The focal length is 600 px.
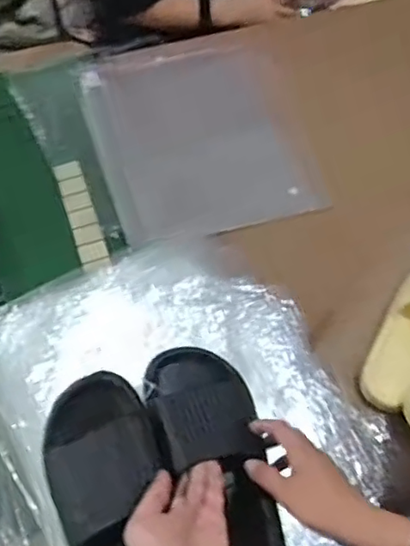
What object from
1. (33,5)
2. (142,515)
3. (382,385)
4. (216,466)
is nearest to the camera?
(142,515)

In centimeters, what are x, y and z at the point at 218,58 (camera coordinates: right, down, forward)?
(2.0, -31.4, 88.6)

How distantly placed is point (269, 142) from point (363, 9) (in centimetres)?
47.7

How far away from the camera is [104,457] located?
562 millimetres

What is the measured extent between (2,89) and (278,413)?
67.4 centimetres

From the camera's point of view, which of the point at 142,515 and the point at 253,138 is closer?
the point at 142,515

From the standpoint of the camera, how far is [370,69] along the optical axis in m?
1.205

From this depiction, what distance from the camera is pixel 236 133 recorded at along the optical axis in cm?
89.9

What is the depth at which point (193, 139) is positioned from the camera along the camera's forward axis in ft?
3.058

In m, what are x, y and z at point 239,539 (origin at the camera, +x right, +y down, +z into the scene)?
(0.033, 0.257, 0.583)

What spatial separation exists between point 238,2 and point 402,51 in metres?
0.323

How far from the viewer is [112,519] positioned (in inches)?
21.43

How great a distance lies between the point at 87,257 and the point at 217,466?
395mm

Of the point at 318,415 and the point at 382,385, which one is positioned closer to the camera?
the point at 318,415

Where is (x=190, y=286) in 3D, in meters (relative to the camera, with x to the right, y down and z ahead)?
(-0.019, 0.017, 0.776)

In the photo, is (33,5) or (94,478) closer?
(94,478)

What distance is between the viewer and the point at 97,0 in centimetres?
123.8

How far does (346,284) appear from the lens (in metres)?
0.791

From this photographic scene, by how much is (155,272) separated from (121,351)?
11.6 cm

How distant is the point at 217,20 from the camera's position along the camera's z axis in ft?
3.431

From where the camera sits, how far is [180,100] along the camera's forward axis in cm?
92.3

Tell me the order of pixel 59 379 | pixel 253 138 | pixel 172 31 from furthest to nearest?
pixel 172 31
pixel 253 138
pixel 59 379

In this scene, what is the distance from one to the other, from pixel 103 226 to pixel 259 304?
0.256 m
